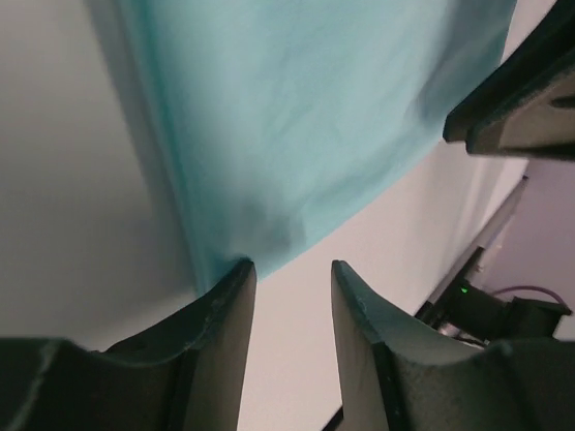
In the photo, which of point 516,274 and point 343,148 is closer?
point 343,148

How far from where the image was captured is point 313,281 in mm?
204

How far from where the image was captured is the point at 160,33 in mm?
82

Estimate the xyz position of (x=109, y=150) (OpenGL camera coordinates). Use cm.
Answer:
(-3.9, 1.4, -8.8)

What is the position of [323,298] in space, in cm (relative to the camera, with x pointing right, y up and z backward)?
(2.0, -4.5, -22.3)

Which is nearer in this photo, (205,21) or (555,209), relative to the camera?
(205,21)

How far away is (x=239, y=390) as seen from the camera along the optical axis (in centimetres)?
11.9

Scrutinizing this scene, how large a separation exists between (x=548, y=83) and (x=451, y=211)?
0.227 m

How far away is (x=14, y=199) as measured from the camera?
7.9cm

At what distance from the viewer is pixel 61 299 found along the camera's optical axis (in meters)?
0.096

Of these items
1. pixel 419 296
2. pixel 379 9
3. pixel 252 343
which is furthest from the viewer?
pixel 419 296

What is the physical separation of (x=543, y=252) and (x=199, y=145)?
85.0 cm

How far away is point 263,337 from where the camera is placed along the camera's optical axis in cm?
18.7

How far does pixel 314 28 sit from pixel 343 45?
1.6 cm

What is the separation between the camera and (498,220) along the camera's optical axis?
646 mm

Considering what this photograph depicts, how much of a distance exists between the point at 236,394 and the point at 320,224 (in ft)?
0.249

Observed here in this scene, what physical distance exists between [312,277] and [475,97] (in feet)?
0.367

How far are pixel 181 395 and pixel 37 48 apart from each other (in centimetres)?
6.3

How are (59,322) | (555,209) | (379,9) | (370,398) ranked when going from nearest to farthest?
(370,398) → (59,322) → (379,9) → (555,209)

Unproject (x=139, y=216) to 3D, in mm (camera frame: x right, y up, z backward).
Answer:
(-38, 0, -103)

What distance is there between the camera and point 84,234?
0.093 m

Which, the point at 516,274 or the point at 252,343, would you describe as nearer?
the point at 252,343

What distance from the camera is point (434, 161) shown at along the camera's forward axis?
0.903 ft
